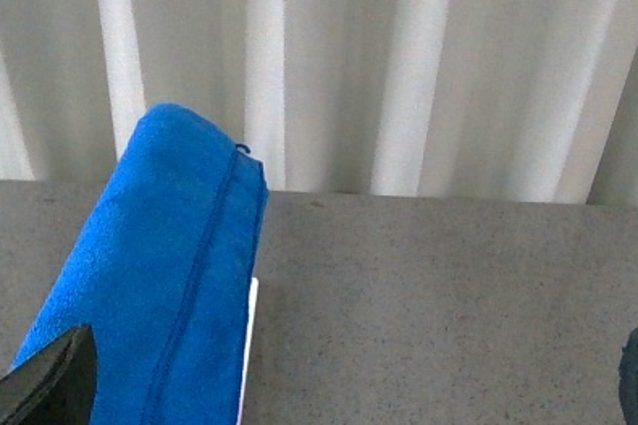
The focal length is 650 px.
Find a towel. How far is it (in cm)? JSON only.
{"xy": [157, 324], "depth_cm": 31.9}
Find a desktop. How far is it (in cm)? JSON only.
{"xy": [456, 372], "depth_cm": 49.2}
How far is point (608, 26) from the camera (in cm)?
60.5
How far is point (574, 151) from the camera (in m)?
0.679
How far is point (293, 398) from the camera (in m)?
0.461
